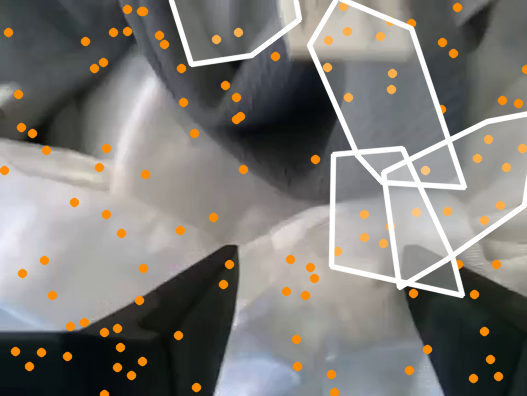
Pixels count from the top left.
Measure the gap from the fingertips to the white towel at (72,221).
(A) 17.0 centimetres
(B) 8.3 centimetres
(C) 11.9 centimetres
(B)
